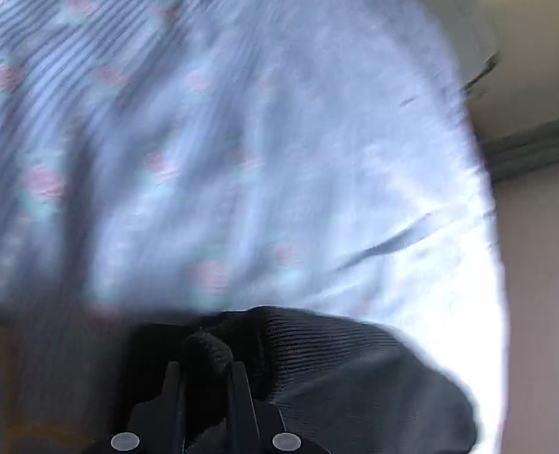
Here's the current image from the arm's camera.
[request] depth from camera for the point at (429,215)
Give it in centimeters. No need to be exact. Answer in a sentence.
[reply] From where the picture was taken, the point at (429,215) is about 51 cm away.
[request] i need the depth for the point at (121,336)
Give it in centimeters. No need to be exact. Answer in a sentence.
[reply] In this image, the depth of the point at (121,336) is roughly 15 cm.
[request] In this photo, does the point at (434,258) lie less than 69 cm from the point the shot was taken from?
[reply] Yes
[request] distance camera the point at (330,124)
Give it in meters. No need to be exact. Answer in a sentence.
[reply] The camera sees the point at (330,124) at a depth of 0.35 m.
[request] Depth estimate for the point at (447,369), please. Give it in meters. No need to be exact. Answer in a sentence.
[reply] From the viewpoint of this photo, the point at (447,369) is 0.45 m away.
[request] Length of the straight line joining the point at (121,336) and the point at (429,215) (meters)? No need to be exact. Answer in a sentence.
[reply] The point at (429,215) lies at a distance from the point at (121,336) of about 0.48 m.
